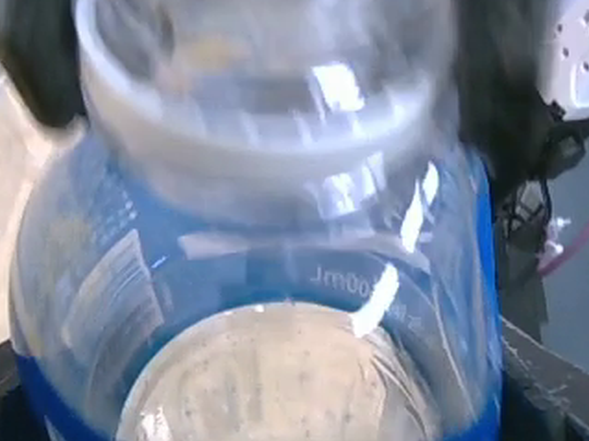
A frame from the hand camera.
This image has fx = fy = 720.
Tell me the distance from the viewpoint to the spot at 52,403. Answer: Around 8.5 cm.
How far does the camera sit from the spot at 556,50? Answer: Around 49.0 cm.
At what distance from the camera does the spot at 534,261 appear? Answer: Around 61.7 cm.
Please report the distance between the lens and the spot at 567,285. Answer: Around 63.7 cm.
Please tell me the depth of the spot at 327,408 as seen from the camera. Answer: Around 7.9 cm.
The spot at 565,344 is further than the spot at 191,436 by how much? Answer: Around 51.6 cm.
